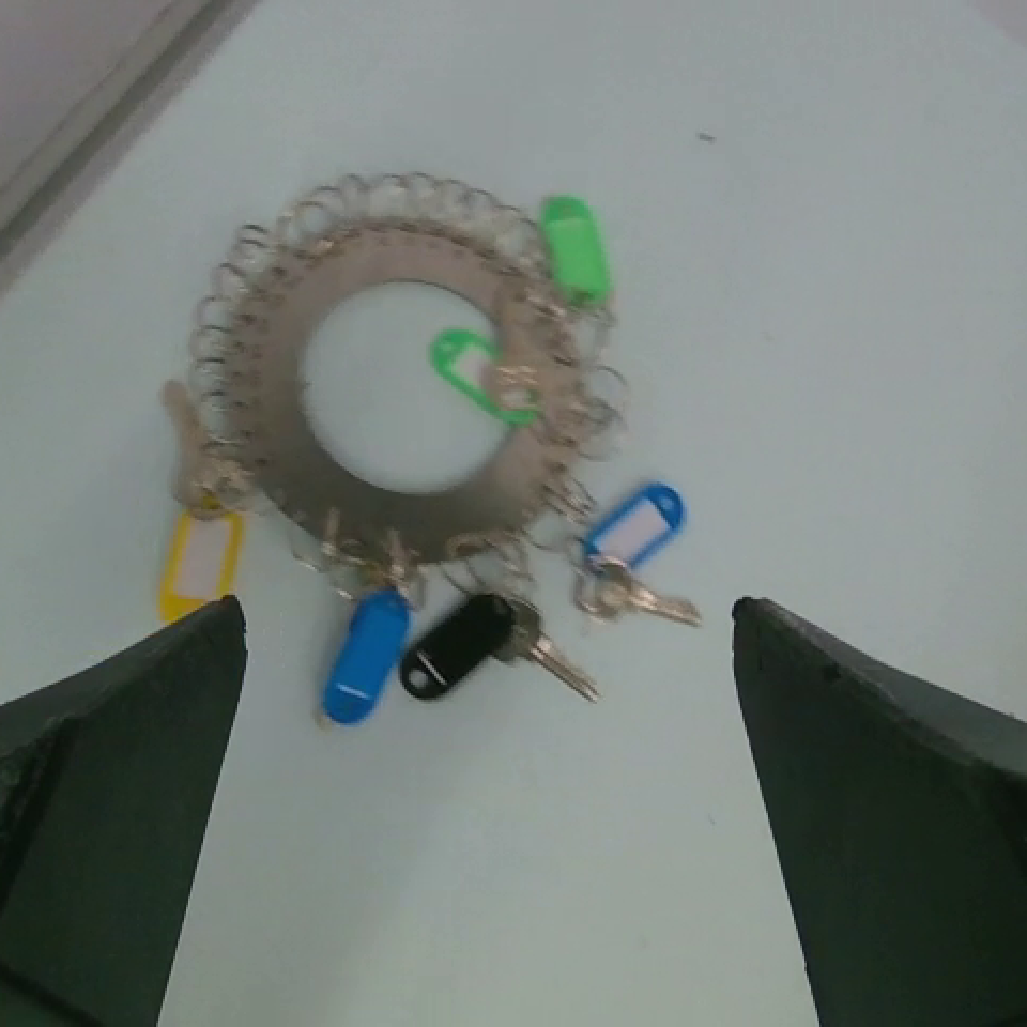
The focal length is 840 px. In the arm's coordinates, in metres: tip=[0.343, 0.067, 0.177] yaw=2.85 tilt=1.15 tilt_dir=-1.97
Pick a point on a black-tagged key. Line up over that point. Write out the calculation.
Black-tagged key: pixel (458, 642)
Spot straight below the gripper: (388, 676)
Gap right in the picture ≈ 0.026 m
Gap up in the picture ≈ 0.012 m
Picture right, in the arm's axes = (cos(yaw), sin(yaw)) = (cos(2.85), sin(2.85)) = (-0.958, 0.287)
Picture up, in the arm's axes = (-sin(yaw), cos(yaw)) = (-0.287, -0.958)
Move = gap right × picture right + gap up × picture up = 0.026 × (-0.958, 0.287) + 0.012 × (-0.287, -0.958) = (-0.028, -0.004) m
New position = tip + move = (0.343, 0.067) + (-0.028, -0.004) = (0.315, 0.063) m
Distance to move = √((-0.028)² + (-0.004)²) = 0.028 m
Lined up before moving (within 0.02 m)? 0.028 ≥ 0.02, so no
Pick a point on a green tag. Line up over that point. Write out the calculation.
Green tag: pixel (568, 225)
Spot straight below the gripper: (388, 676)
Gap right in the picture ≈ 0.069 m
Gap up in the picture ≈ 0.184 m
Picture right, in the arm's axes = (cos(yaw), sin(yaw)) = (cos(2.85), sin(2.85)) = (-0.958, 0.287)
Picture up, in the arm's axes = (-sin(yaw), cos(yaw)) = (-0.287, -0.958)
Move = gap right × picture right + gap up × picture up = 0.069 × (-0.958, 0.287) + 0.184 × (-0.287, -0.958) = (-0.119, -0.156) m
New position = tip + move = (0.343, 0.067) + (-0.119, -0.156) = (0.224, -0.089) m
Distance to move = √((-0.119)² + (-0.156)²) = 0.196 m
Lined up before moving (within 0.02 m)? 0.196 ≥ 0.02, so no
